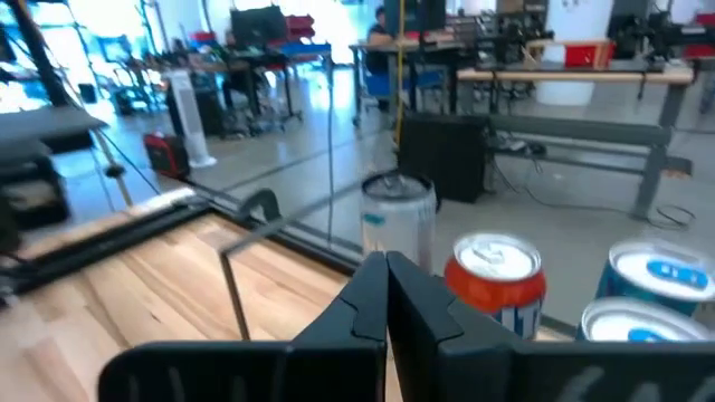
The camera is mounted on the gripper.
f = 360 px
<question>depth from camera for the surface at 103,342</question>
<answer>16.5 in</answer>
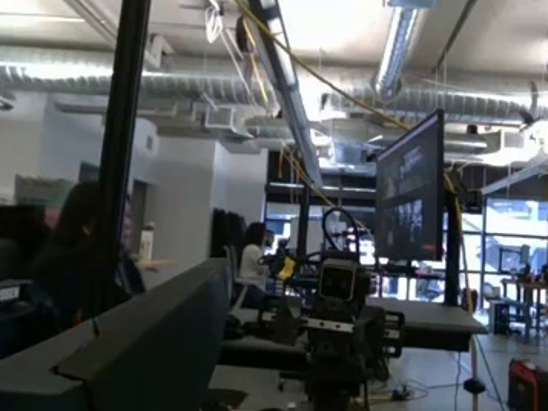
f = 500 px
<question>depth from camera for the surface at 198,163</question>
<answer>220.5 in</answer>
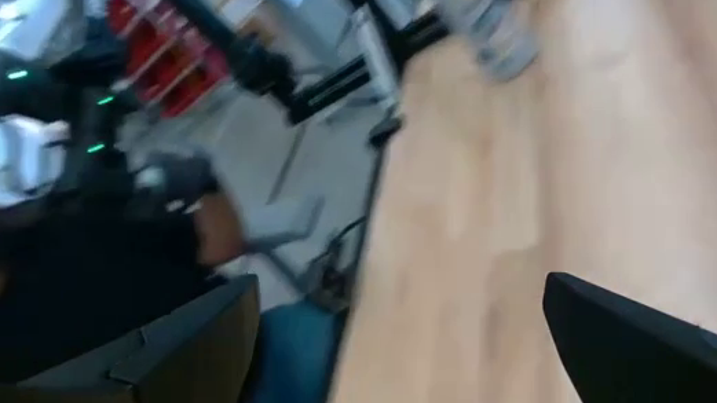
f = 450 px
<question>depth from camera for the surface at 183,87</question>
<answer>150.2 in</answer>
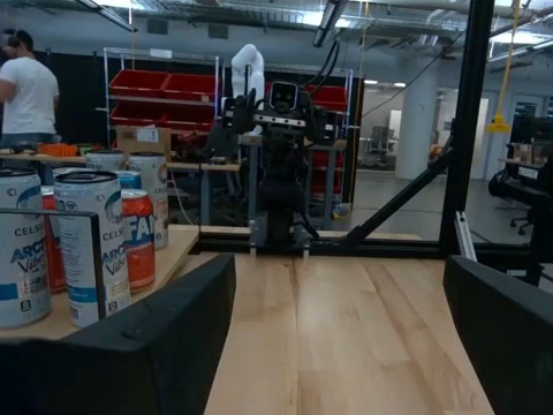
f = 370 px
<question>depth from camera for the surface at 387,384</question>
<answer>15.2 in</answer>
